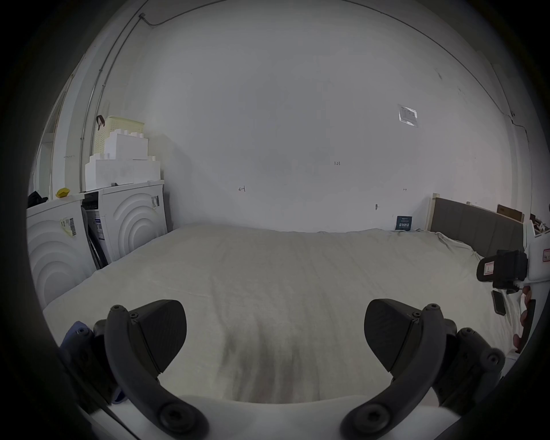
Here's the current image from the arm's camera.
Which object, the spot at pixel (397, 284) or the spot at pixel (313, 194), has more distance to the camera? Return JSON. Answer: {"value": "spot at pixel (313, 194)"}
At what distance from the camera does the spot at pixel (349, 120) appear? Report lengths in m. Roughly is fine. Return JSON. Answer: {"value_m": 0.92}
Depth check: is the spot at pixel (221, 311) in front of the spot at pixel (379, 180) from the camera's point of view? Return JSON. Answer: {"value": true}
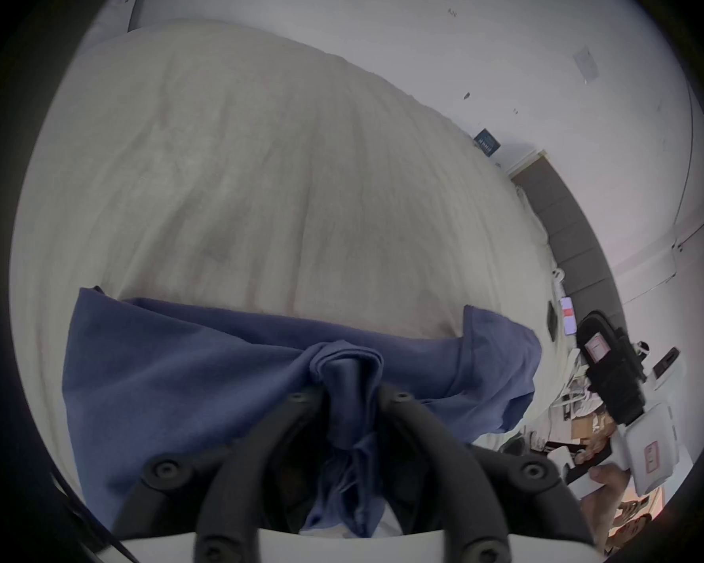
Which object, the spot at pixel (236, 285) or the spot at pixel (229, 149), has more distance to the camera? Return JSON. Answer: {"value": "spot at pixel (229, 149)"}
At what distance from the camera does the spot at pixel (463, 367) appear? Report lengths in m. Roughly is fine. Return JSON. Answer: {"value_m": 0.17}
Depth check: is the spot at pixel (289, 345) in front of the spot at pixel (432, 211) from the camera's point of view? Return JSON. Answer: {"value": true}
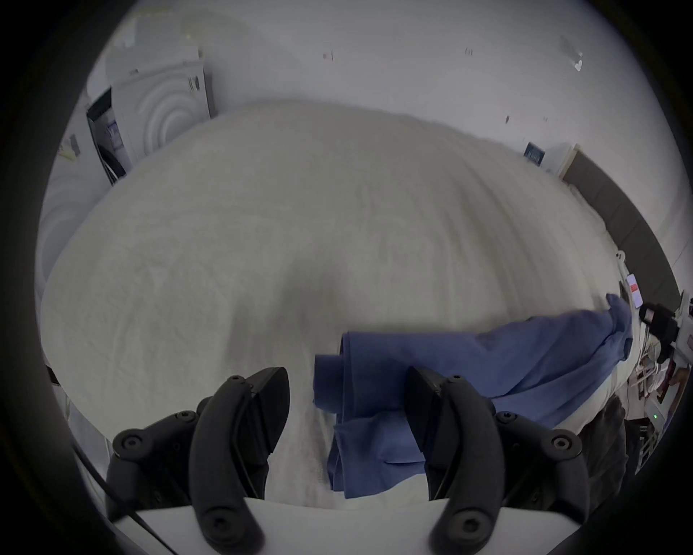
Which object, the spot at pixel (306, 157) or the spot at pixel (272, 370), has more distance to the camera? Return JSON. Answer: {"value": "spot at pixel (306, 157)"}
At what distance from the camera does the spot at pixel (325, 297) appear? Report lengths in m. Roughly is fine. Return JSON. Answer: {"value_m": 0.18}
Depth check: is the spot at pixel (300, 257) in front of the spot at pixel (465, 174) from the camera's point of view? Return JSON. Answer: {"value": true}
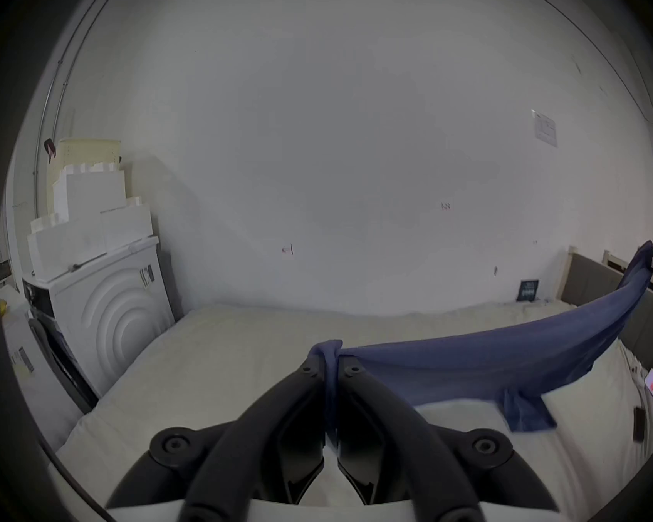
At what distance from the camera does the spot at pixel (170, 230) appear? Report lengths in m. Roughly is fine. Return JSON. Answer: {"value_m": 0.88}
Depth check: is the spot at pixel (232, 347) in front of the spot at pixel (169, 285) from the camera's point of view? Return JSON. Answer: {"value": true}
